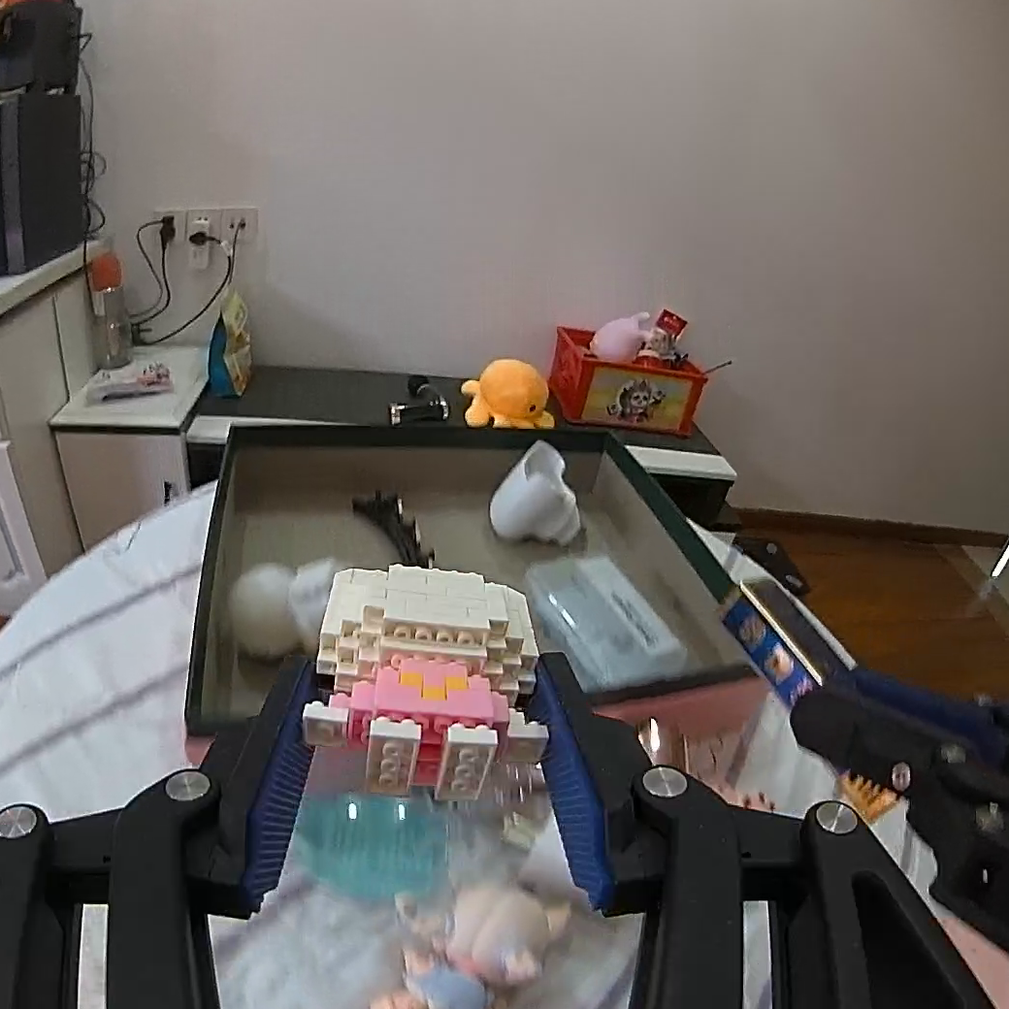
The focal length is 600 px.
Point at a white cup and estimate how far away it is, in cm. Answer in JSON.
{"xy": [532, 505], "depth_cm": 37.6}
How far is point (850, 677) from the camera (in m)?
0.13
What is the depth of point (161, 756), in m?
0.24
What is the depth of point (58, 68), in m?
0.79
